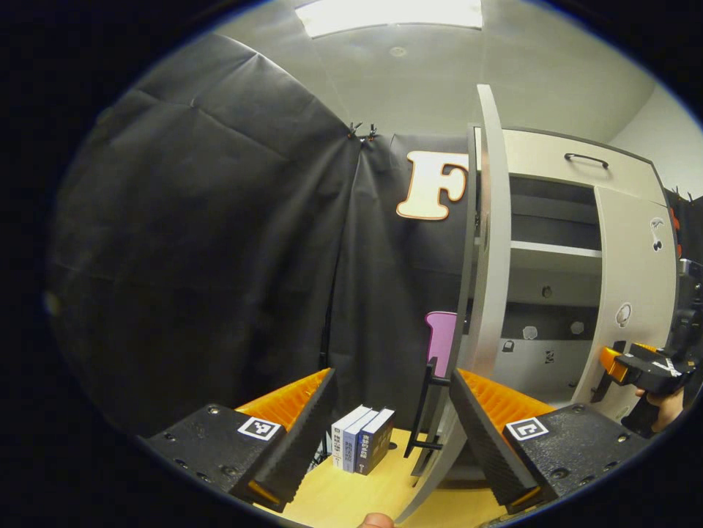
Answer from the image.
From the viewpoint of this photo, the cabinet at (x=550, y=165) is 0.267 metres away.
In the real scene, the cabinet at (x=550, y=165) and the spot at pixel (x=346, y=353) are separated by 0.748 metres, point to point.
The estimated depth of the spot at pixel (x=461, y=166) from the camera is 0.607 metres.
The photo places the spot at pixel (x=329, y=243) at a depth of 0.654 metres.
